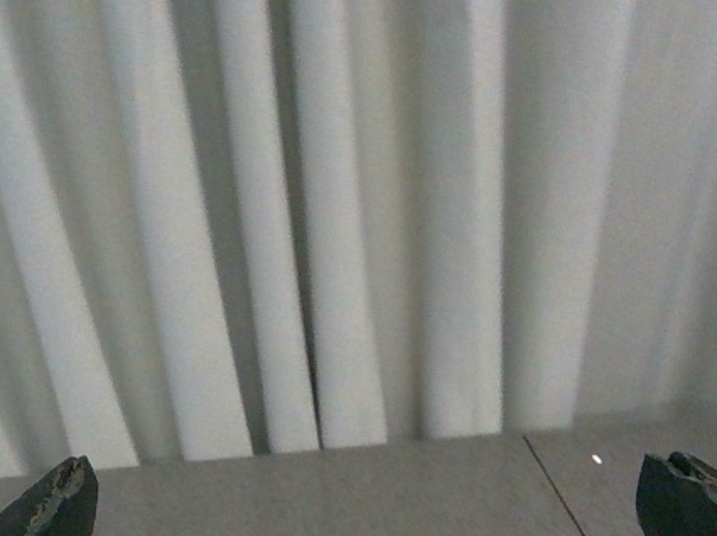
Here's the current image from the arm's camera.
Kindly provide the distance between the point at <672, 314> and the point at <544, 201>. (in metres) Use a full sentence.
distance from the point at <672, 314> to the point at <544, 201> is roughly 0.190 meters
Kindly provide the distance between the point at <63, 167> and the point at <0, 88>. (in metres) Use a full sentence.
distance from the point at <63, 167> to the point at <0, 88> is roughly 0.074 meters
Kindly provide the distance between the point at <716, 187> and the point at <97, 130>. (in metres) Use a full sentence.
distance from the point at <716, 187> to the point at <97, 130> is roughly 0.526 meters
How far is the point at <97, 130> from where the picture was taken (metres)? Use a full sentence.
From where the picture was taken, the point at <97, 130> is about 0.528 meters away.
The point at <63, 167> — depth (metres)? Use a full sentence.
The distance from the camera to the point at <63, 167> is 0.528 meters.
How much distance separates the camera from the point at <544, 201> (metres)? Tell me briefly.
The depth at the point at <544, 201> is 0.570 meters.
Is the point at <716, 187> more distant from the camera than 0.3 meters?
yes
